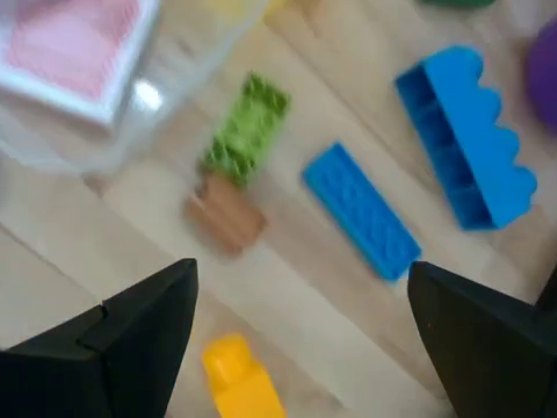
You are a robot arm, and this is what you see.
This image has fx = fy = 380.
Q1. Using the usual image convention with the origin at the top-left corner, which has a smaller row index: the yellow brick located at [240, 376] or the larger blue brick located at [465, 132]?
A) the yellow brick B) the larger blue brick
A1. B) the larger blue brick

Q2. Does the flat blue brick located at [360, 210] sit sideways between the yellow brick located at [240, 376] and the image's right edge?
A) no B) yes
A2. B) yes

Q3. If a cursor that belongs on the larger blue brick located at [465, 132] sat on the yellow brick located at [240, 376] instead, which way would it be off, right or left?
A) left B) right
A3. A) left

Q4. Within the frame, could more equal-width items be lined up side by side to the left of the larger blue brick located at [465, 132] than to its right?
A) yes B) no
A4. A) yes

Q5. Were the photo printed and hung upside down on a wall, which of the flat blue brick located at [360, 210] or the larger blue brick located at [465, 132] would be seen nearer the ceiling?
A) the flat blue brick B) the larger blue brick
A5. A) the flat blue brick

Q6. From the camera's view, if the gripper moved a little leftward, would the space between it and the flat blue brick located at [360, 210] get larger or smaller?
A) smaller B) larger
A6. B) larger

